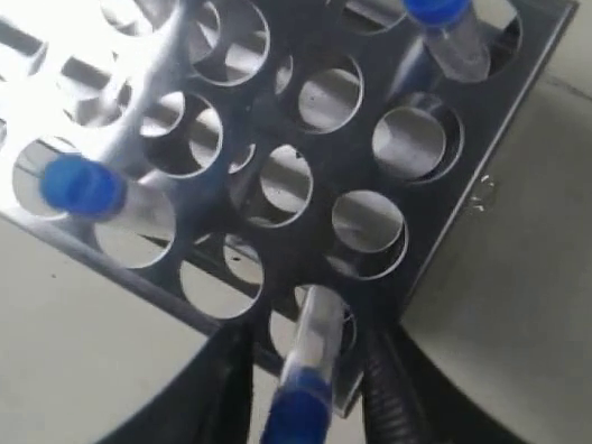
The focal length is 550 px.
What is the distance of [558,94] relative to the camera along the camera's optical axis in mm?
199

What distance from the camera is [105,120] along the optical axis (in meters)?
0.144

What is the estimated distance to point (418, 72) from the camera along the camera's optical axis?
0.125m

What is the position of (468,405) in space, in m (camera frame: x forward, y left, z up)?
(0.084, -0.026, -0.028)

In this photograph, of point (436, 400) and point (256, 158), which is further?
point (256, 158)

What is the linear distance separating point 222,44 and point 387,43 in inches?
1.65

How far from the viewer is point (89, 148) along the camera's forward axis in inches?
5.63

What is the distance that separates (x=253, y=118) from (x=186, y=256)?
0.126ft

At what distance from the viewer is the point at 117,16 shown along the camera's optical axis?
5.58 inches

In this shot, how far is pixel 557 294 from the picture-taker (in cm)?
20.3

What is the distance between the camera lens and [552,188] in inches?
7.92

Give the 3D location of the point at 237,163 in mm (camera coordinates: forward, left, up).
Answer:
(136, 14, 14)

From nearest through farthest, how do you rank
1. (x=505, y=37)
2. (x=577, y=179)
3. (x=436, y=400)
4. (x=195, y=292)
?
(x=436, y=400)
(x=505, y=37)
(x=577, y=179)
(x=195, y=292)

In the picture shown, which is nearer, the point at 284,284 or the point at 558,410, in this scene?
the point at 284,284

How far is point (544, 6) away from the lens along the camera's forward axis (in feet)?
0.390

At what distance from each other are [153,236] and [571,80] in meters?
0.157

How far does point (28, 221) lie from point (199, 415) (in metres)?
0.090

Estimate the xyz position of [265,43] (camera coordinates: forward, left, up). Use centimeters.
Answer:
(13.7, 0.8, 4.4)

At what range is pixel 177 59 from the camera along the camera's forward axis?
0.138m

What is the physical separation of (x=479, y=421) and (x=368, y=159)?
0.066m

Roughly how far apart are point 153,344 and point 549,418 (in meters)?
0.158

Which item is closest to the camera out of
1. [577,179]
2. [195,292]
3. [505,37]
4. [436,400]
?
[436,400]

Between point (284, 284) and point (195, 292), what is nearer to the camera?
point (284, 284)
